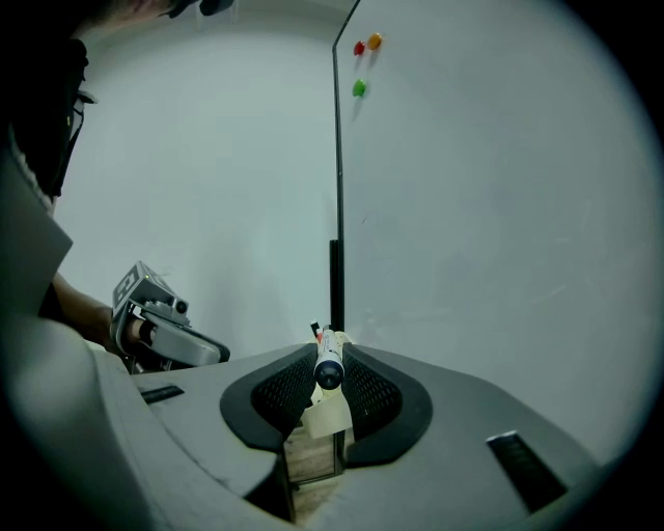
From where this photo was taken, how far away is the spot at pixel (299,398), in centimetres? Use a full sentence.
The camera is separated from the spot at pixel (299,398) by 7.3 centimeters.
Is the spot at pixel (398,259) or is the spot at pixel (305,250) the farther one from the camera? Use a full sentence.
Comparing the spot at pixel (398,259) with the spot at pixel (305,250), the object at greater depth is the spot at pixel (305,250).
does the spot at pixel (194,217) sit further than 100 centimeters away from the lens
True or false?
false
